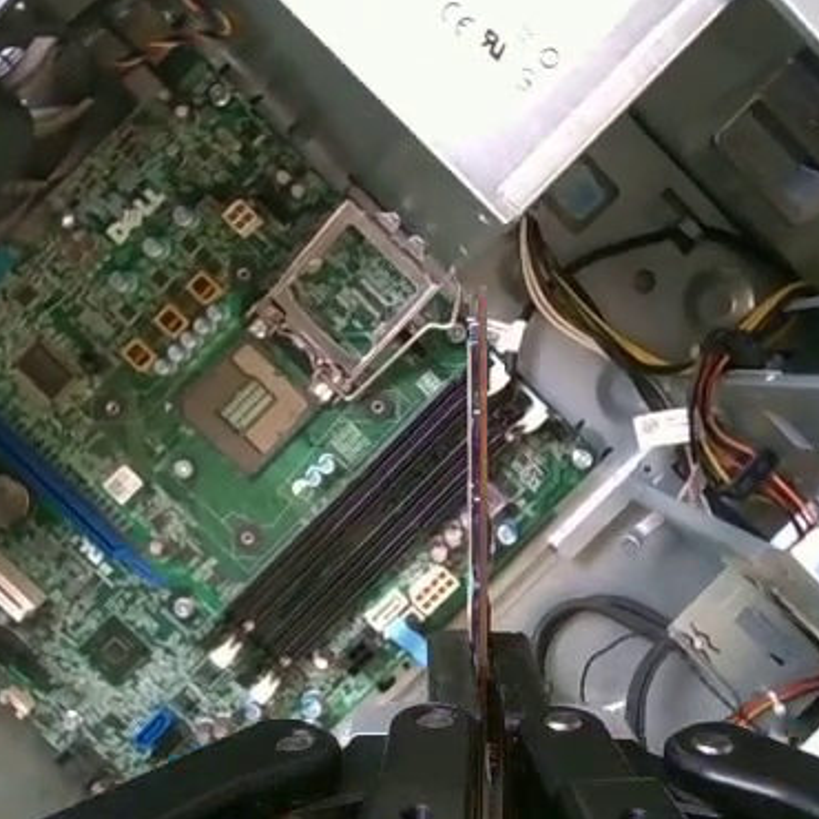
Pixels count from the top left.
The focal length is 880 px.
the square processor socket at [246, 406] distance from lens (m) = 0.352
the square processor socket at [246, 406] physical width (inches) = 1.6
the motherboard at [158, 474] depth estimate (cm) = 35.4
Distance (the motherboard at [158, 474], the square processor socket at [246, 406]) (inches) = 1.8
